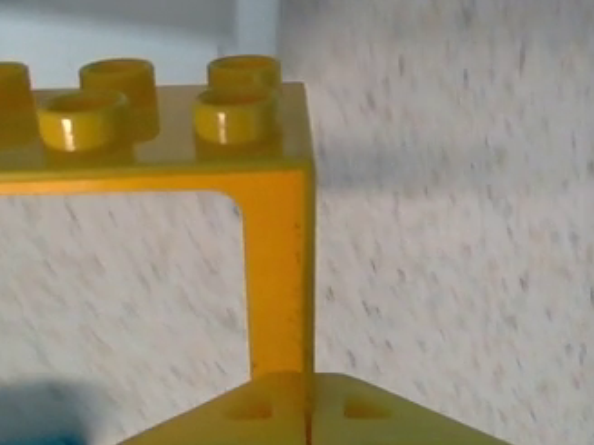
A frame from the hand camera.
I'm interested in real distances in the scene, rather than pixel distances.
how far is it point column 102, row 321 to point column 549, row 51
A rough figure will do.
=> approx 18 cm
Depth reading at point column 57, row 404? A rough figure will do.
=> Approximately 25 cm.
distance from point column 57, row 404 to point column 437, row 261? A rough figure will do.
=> Roughly 14 cm.
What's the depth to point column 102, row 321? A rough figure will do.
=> Estimated at 24 cm.
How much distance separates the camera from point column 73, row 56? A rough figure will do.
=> Approximately 20 cm.
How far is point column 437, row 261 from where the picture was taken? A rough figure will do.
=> It's about 24 cm away.
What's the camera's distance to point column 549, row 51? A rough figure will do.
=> The depth is 23 cm.
